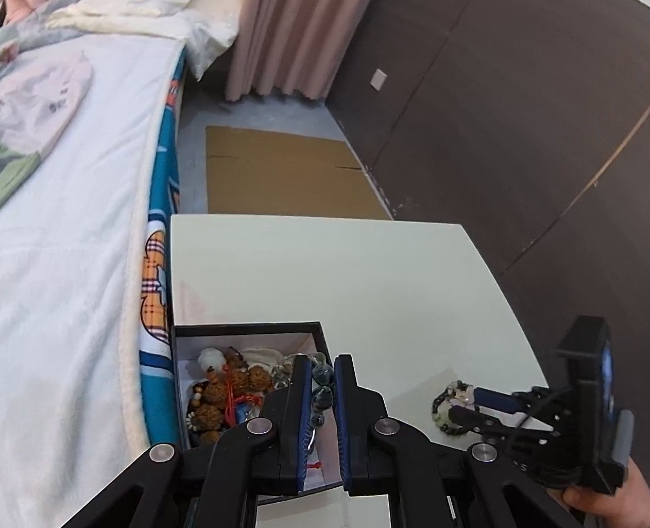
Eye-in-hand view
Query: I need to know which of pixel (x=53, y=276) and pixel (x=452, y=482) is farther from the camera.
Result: Pixel (x=53, y=276)
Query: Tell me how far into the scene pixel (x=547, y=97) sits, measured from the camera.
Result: 602 millimeters
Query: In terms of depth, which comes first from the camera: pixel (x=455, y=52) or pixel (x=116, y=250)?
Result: Pixel (x=116, y=250)
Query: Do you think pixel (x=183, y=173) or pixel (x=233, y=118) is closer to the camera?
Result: Pixel (x=183, y=173)
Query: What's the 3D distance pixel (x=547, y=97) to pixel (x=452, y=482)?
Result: 930 millimeters
